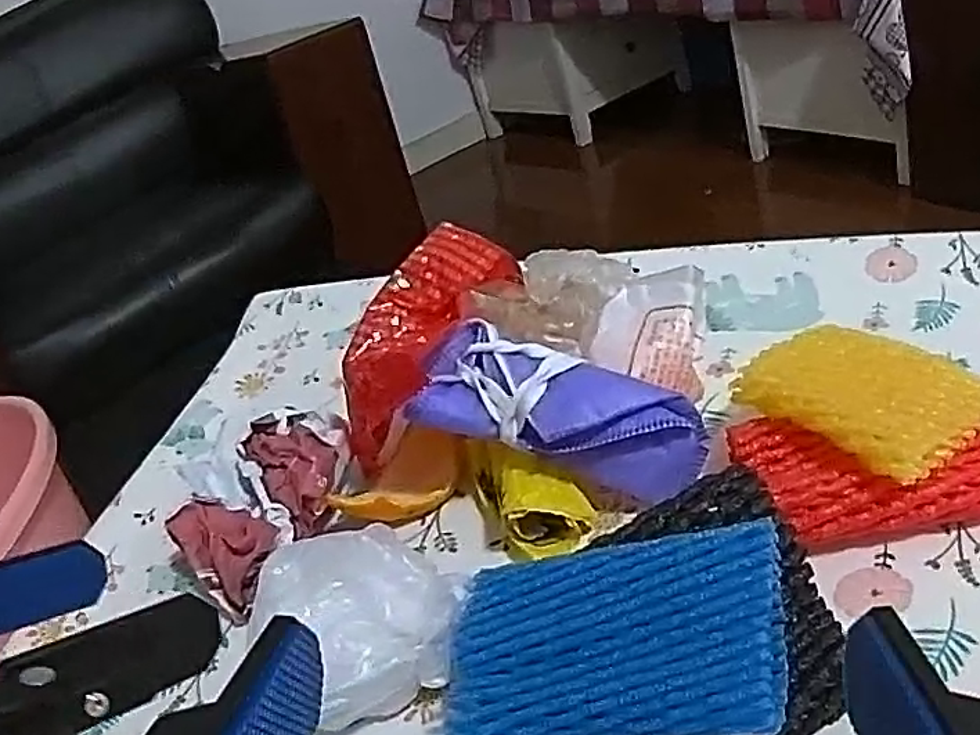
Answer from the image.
**Question:** check: width of the purple bag at 630,435 < 8 centimetres? Write 1 for yes and 0 for no.
**Answer:** 1

**Question:** The purple bag at 630,435: how long? Measure in cm.
**Answer:** 9.6

**Question:** I need to know which of the black armchair at 83,186 and the purple bag at 630,435 is farther from the camera.
**Answer:** black armchair

